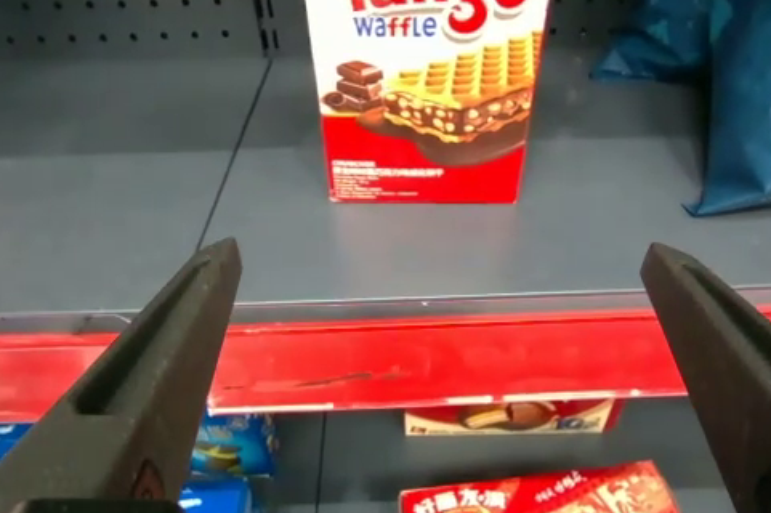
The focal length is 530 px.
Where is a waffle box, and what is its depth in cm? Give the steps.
Pixel: (427, 90)
Opposite edges: (319, 94), (532, 94)
Apparent size = 532 - 319 = 213 px
Real size ≈ 9.6 cm
Distance from the camera = focal length × real size / apparent size = 530 × 9.6 / 213 = 23.9 cm
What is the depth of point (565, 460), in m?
0.628
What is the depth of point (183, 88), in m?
0.379
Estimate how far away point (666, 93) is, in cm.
37.0
